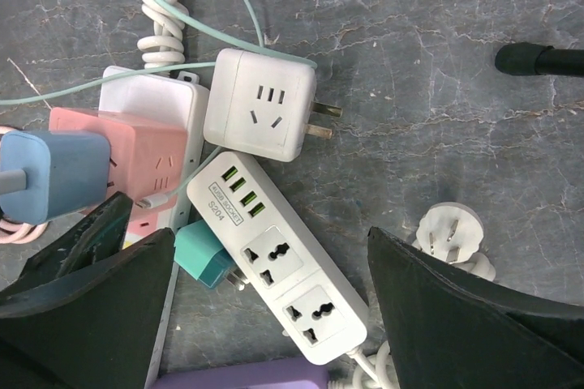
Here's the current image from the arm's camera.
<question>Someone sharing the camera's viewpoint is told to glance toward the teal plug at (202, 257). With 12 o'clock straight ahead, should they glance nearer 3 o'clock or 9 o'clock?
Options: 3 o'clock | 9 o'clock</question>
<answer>9 o'clock</answer>
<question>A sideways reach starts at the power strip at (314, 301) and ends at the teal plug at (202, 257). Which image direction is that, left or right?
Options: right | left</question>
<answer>left</answer>
